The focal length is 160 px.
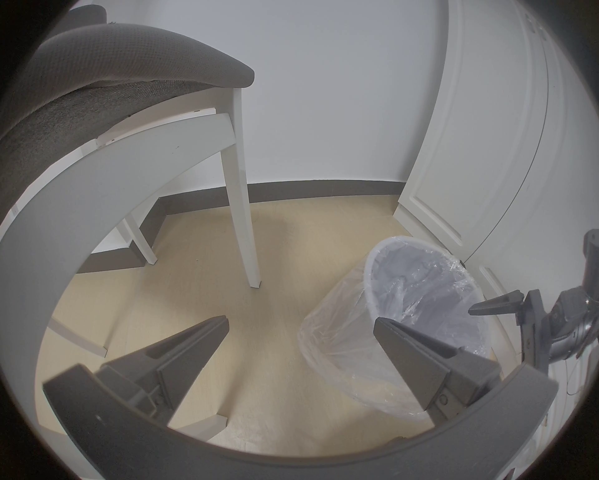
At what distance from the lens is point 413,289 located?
0.940 feet

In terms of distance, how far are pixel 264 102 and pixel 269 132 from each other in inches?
4.44

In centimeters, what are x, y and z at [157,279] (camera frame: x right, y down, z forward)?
(-43.5, 11.8, 38.4)

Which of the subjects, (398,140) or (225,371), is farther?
(398,140)

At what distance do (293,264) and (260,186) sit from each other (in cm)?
38.4

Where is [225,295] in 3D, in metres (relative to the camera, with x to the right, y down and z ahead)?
(-0.196, 0.143, 0.390)

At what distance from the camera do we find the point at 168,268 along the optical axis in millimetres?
418

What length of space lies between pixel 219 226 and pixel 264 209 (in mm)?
203

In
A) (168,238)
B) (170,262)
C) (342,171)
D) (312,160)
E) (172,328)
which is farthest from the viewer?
(342,171)

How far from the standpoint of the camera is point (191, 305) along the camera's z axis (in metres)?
0.35

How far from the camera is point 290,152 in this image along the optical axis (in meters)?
0.60

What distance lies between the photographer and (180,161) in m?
0.10

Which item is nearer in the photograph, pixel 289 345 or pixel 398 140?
pixel 289 345

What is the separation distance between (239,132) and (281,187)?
533 millimetres

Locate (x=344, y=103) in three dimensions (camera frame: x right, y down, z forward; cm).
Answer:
(17.5, -54.1, 50.4)

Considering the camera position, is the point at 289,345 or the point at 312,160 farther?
the point at 312,160

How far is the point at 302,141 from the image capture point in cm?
58.3

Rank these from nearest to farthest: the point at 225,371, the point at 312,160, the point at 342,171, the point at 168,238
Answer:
the point at 225,371 → the point at 168,238 → the point at 312,160 → the point at 342,171

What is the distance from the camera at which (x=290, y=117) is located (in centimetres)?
50.5

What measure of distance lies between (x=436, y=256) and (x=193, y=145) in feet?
1.30

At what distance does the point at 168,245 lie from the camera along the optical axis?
1.576ft

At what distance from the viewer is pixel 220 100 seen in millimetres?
136

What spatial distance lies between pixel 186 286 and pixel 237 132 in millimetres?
419
